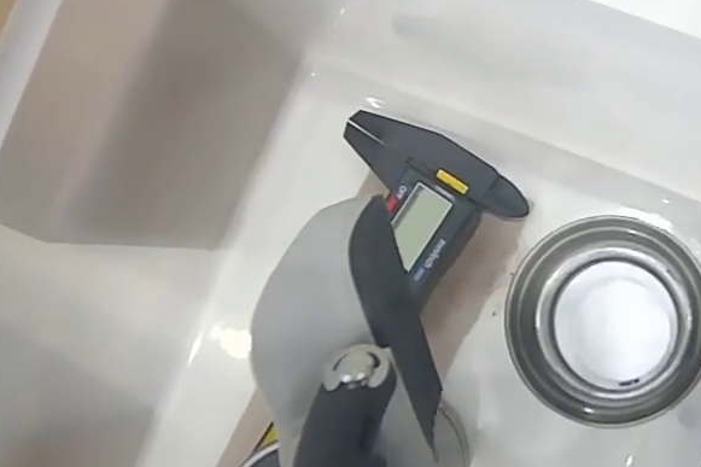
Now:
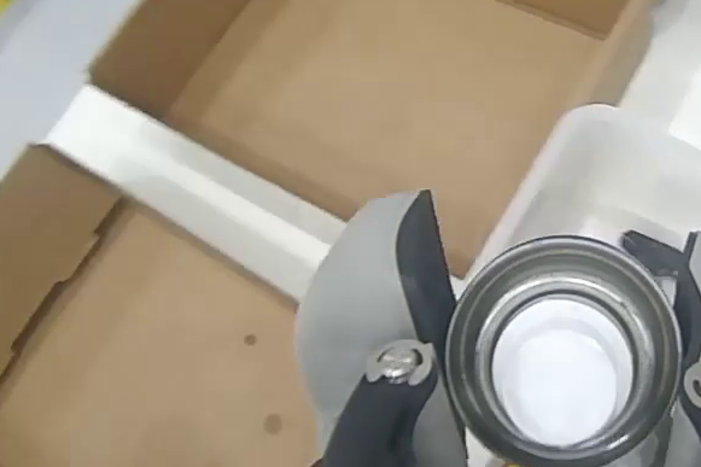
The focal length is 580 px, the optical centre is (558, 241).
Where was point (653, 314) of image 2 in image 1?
moved
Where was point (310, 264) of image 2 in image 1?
out of view
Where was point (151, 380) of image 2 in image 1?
out of view
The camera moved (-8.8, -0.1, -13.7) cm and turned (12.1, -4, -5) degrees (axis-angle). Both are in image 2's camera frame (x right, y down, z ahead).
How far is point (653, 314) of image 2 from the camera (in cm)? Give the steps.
Match in image 1: it moved, so can't triangulate
Estimated depth: about 10.8 cm
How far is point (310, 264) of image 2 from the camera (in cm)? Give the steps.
Match in image 1: out of view, so can't triangulate
Estimated depth: about 38.5 cm
